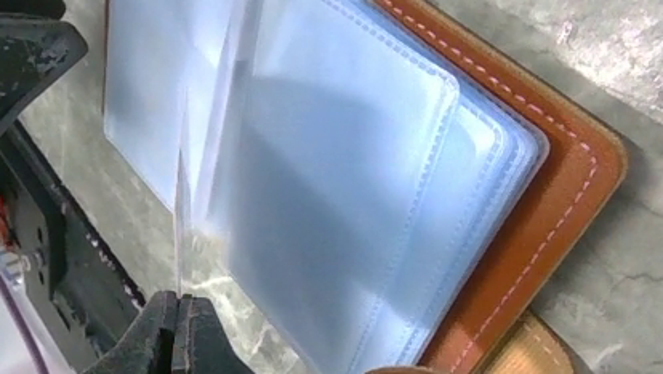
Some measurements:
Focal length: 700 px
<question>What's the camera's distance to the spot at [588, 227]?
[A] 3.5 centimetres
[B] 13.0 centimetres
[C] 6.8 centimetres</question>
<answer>B</answer>
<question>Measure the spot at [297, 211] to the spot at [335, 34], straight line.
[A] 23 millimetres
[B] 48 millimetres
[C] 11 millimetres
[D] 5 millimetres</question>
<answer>B</answer>
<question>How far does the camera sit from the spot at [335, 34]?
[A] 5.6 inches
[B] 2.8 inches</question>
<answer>A</answer>
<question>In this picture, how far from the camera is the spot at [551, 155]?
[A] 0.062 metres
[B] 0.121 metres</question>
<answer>B</answer>
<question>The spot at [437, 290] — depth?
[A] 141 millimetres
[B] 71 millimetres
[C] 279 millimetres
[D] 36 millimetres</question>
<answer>A</answer>
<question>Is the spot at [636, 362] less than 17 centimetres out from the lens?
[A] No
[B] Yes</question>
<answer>B</answer>
